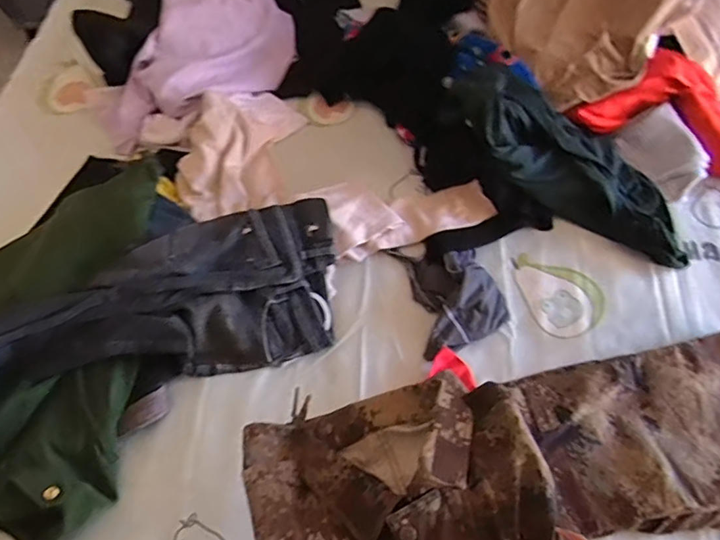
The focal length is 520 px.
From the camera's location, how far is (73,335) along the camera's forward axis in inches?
33.66

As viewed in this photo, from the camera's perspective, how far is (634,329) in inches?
35.09

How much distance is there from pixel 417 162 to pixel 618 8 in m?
0.479

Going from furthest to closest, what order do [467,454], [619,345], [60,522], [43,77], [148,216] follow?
[43,77], [148,216], [619,345], [60,522], [467,454]

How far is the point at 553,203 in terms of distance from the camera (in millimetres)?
1007

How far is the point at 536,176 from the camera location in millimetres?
994

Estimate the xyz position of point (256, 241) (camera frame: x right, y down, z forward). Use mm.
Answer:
(-183, -50, 923)

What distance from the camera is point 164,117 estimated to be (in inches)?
46.49

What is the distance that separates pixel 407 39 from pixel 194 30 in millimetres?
469

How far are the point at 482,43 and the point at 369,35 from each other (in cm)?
26.3

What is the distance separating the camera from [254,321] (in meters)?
0.902

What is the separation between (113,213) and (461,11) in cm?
84.8

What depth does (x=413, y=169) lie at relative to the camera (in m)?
1.126

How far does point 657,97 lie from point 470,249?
1.579ft

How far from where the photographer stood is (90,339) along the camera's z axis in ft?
2.784

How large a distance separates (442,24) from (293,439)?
97.6cm

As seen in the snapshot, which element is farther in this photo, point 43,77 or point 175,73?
point 43,77

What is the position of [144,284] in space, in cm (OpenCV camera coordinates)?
(-35.5, 2.5, 86.4)

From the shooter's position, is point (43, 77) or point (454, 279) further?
point (43, 77)

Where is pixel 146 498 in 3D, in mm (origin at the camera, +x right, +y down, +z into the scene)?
(-323, 348, 781)

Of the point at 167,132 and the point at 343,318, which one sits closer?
the point at 343,318

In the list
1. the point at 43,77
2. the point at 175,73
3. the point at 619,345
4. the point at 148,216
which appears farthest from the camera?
the point at 43,77

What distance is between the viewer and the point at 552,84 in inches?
40.89
